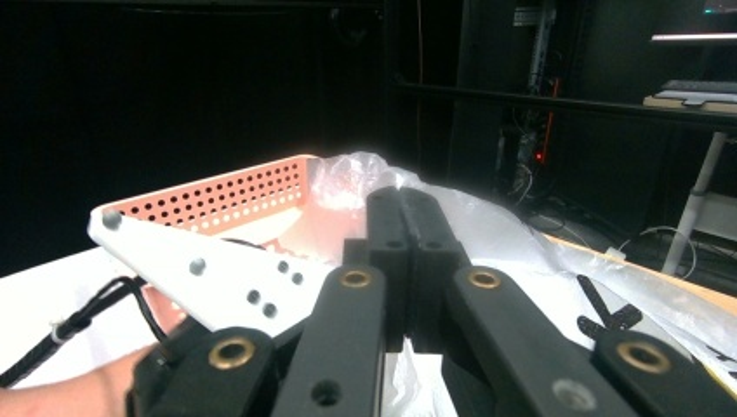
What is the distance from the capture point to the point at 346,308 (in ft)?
0.215

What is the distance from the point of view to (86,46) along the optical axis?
925mm

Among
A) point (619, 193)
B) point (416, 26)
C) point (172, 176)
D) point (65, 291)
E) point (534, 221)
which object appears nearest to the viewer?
point (65, 291)

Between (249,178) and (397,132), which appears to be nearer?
(249,178)

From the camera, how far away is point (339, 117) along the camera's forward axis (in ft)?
5.278

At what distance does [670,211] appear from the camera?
1467 mm

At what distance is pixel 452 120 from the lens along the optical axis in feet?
4.801

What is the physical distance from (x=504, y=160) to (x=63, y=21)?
69.01 inches

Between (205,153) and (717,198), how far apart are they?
173.8 cm

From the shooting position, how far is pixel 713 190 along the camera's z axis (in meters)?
1.315

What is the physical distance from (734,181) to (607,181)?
1.503 feet

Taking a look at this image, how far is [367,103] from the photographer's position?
5.152ft

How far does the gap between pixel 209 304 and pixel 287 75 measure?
4.395ft

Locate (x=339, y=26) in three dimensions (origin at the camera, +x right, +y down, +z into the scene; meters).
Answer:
(-0.104, -0.684, 1.419)

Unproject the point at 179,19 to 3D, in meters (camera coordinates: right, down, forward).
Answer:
(-0.517, -0.520, 1.034)

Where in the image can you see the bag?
(513, 230)

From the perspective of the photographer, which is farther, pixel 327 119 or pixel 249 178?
pixel 327 119

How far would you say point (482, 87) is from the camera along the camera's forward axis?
1.510 meters
